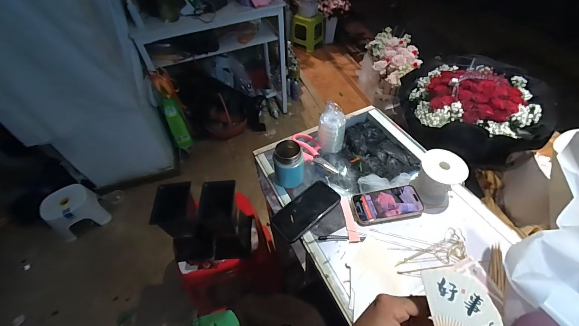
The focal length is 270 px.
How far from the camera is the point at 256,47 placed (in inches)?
81.58

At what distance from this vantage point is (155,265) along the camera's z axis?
4.157 feet

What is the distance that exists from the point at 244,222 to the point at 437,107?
760 millimetres

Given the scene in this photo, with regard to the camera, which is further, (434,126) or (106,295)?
(106,295)

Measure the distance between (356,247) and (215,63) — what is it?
1.570 m

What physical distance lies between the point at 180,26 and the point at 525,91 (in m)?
1.481

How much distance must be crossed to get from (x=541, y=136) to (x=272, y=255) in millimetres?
892

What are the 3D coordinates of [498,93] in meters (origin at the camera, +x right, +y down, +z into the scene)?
(0.673, -0.224, 0.862)

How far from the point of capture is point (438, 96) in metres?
0.927

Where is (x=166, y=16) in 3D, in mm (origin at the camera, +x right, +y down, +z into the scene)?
(-570, -677, 1237)

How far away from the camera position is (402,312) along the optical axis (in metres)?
0.264

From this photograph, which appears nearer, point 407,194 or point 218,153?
point 407,194

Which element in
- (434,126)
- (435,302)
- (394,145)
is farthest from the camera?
(434,126)

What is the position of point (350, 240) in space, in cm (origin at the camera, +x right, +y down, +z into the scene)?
(12.5, 16.1, 55.5)

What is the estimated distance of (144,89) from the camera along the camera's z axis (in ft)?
4.461

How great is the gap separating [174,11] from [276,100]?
33.11 inches

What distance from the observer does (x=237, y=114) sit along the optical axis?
1753 millimetres

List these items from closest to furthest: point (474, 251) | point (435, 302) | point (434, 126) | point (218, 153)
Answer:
point (435, 302)
point (474, 251)
point (434, 126)
point (218, 153)

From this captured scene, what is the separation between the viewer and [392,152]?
70.9 centimetres

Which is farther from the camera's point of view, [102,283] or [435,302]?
[102,283]

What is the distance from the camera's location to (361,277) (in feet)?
1.681

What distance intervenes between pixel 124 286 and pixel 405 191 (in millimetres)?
1269

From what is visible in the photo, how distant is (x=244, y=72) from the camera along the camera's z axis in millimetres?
1867
